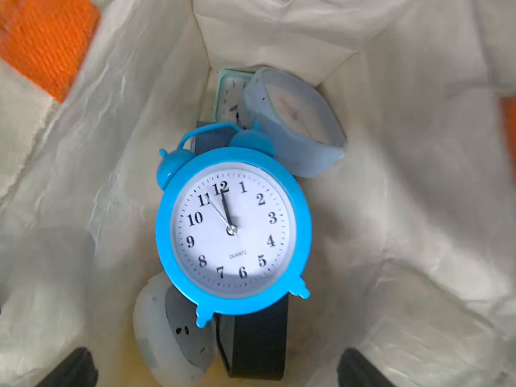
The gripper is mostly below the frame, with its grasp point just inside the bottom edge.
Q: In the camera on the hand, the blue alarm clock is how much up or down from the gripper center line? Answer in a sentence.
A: According to the wrist camera, the blue alarm clock sits relative to the claw's center line at 0.8 cm up.
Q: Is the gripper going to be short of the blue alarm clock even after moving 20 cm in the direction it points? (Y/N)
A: N.
